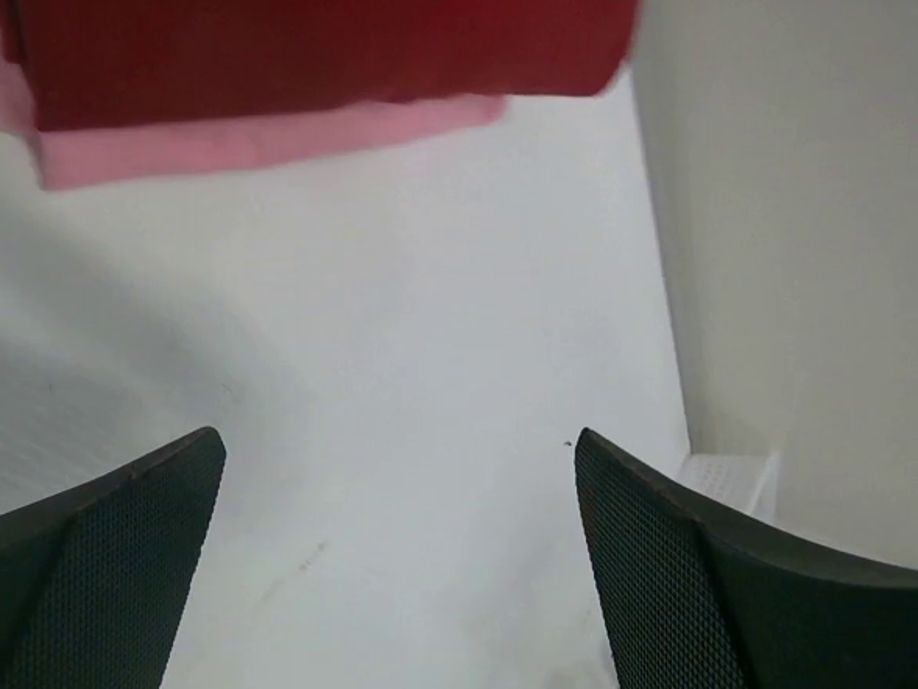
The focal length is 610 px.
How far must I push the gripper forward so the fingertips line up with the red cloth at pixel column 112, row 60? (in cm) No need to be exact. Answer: 10
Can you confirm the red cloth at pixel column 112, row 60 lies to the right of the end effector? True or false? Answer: False.
